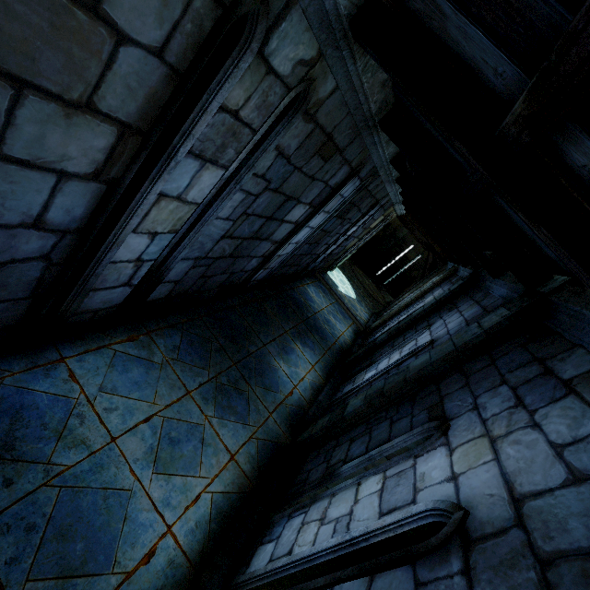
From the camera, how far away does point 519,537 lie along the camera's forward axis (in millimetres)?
1442

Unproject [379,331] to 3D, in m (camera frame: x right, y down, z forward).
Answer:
(2.92, 1.26, 10.21)

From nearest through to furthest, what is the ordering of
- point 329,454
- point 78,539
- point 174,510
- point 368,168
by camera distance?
point 78,539
point 174,510
point 329,454
point 368,168

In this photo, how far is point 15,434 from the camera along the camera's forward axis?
2.58 metres

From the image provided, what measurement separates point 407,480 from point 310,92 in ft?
11.5

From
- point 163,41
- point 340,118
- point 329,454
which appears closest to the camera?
point 163,41

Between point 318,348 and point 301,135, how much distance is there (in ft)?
18.6

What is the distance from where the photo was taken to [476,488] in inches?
73.3

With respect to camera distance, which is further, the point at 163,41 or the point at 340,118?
the point at 340,118

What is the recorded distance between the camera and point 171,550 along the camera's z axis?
2.86 m

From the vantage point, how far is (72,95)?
5.18ft

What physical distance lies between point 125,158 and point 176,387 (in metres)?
3.00

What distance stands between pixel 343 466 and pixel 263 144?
3.57m

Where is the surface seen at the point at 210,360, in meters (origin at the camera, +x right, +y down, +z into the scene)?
(-1.37, 1.07, 4.81)

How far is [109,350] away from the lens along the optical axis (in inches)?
145

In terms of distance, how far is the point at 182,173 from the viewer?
258 centimetres

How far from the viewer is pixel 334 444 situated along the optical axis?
410 cm

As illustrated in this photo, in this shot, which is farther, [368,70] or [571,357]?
[368,70]

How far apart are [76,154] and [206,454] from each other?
11.4 ft

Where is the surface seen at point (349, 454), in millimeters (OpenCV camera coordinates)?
(652, 1889, 3504)

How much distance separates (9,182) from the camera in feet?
5.69

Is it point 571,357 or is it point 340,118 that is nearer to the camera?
point 571,357

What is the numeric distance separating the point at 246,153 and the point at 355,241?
963 centimetres
